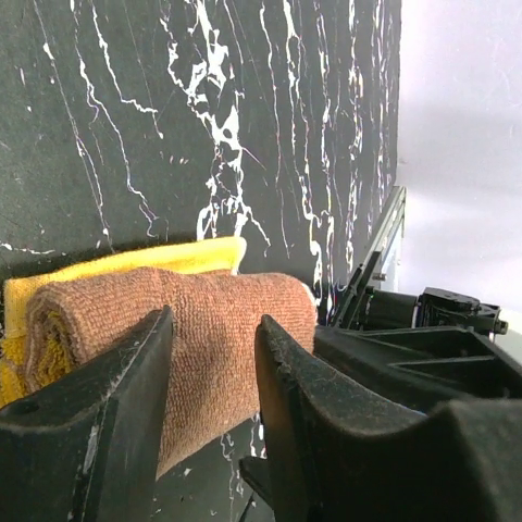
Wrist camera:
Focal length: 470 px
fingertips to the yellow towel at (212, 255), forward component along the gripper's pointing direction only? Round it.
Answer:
5 centimetres
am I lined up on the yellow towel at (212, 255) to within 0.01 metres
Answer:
no
